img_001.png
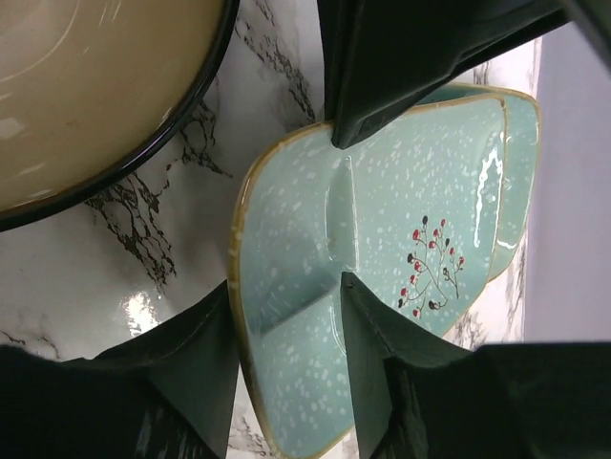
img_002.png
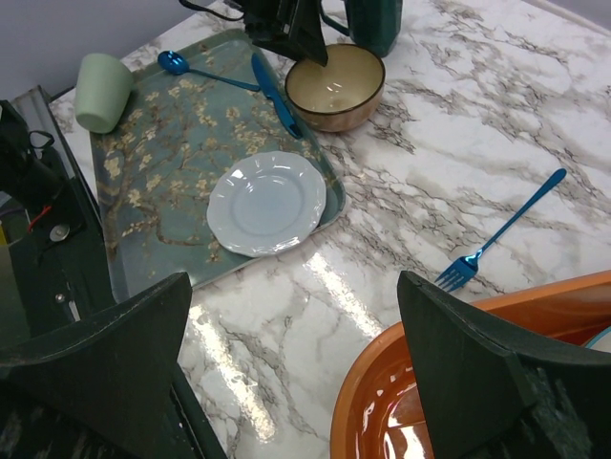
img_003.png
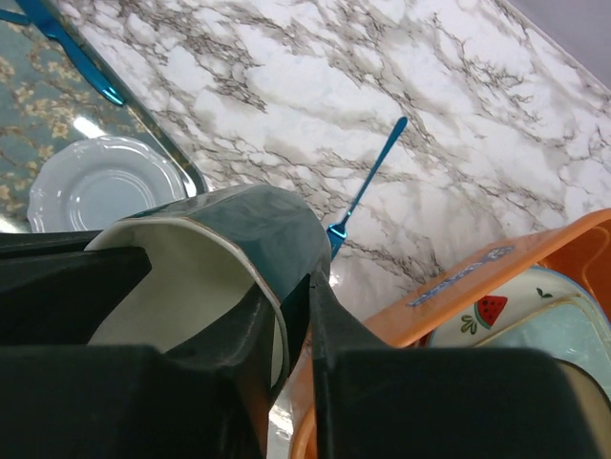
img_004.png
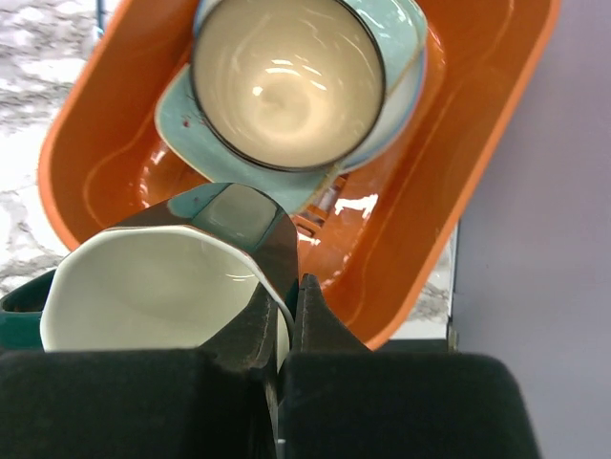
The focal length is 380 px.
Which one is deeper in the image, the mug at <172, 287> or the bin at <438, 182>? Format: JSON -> {"result": "bin"}
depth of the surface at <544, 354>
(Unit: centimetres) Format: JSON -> {"result_cm": 36.2}
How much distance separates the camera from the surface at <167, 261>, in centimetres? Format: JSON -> {"result_cm": 15.3}
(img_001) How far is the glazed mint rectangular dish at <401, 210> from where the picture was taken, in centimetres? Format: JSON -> {"result_cm": 19.6}
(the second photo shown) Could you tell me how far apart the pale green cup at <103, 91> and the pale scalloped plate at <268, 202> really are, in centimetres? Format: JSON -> {"result_cm": 34.0}
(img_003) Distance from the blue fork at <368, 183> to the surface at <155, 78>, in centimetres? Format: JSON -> {"result_cm": 27.1}
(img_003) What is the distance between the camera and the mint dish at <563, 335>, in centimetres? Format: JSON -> {"result_cm": 34.4}
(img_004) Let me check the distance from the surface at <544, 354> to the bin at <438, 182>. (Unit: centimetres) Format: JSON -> {"result_cm": 20.5}
